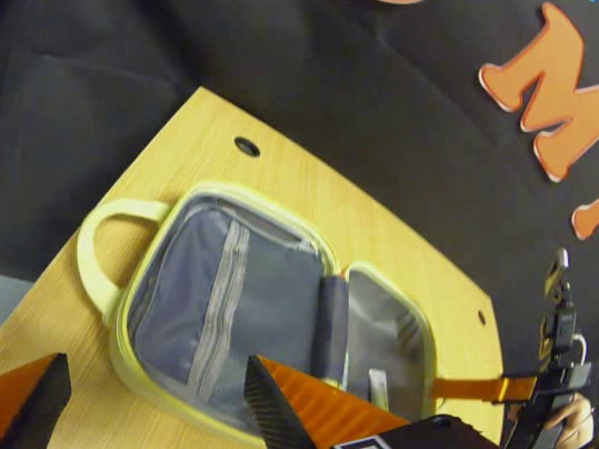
- the open suitcase at (228,298) observed depth (cm): 39.0
- point (305,281) observed depth (cm): 47.8
- point (8,288) observed depth (cm): 88.9
